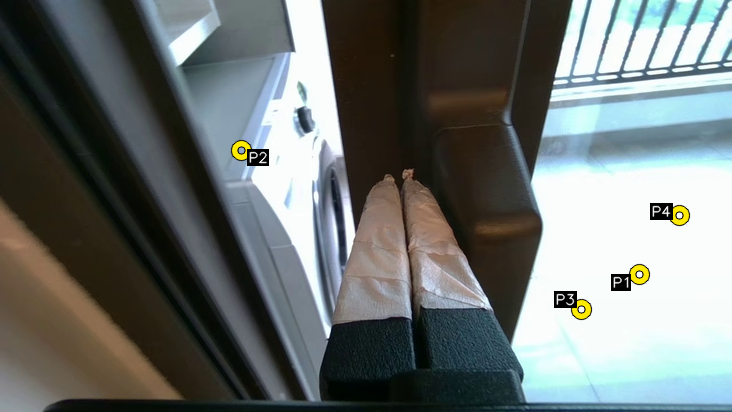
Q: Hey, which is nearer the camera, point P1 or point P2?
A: The closer one is point P2.
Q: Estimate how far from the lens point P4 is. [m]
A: About 1.50 metres.
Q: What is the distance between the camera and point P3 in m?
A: 1.25 metres.
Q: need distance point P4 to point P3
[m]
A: About 0.67 metres.
